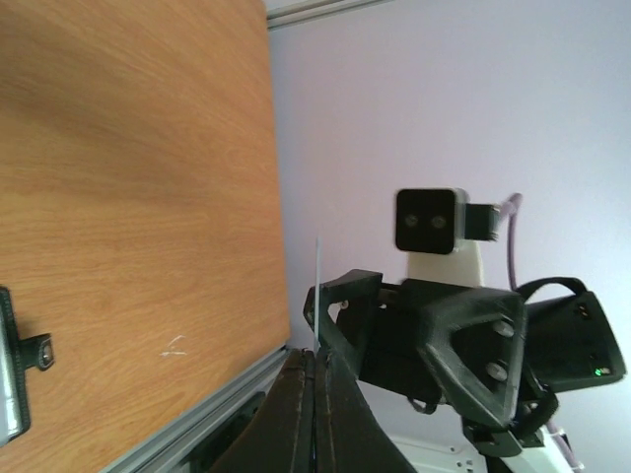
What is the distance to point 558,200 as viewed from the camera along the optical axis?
69.0 cm

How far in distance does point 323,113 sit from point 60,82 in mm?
560

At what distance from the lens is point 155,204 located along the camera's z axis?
0.426 metres

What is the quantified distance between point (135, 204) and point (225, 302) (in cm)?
21.1

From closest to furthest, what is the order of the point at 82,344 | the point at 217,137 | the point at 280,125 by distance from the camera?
the point at 82,344 < the point at 217,137 < the point at 280,125

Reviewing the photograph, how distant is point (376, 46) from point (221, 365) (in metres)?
0.673

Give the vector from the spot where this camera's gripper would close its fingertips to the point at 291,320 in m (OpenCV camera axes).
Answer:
(-0.045, 0.150, 0.719)

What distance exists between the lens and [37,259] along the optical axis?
0.292 meters

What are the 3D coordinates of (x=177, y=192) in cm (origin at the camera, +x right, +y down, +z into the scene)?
(-16.3, -5.0, 46.7)

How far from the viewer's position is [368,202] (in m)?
0.785

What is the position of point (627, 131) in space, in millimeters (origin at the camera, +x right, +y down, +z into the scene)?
(543, -176, 659)

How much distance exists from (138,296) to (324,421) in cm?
37.3

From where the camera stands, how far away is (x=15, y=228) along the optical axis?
10.94 inches

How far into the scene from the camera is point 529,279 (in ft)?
2.308

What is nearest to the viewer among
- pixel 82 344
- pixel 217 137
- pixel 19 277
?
pixel 19 277

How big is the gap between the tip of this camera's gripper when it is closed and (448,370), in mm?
81

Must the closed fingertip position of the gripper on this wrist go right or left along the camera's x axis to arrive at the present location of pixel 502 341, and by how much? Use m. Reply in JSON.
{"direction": "right", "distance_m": 0.092}

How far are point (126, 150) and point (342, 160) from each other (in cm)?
48.5

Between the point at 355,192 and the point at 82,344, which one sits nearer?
the point at 82,344

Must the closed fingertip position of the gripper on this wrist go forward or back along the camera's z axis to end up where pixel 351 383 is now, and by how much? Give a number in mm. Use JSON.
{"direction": "back", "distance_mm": 21}

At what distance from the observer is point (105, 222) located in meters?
0.357

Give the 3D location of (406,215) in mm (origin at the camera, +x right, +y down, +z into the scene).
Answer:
(62, -12, 252)

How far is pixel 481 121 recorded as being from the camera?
73.0 centimetres

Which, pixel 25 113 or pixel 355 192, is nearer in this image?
pixel 25 113

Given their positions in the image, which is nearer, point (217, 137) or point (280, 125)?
point (217, 137)

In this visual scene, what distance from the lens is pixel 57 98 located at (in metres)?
0.320

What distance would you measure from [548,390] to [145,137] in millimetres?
440
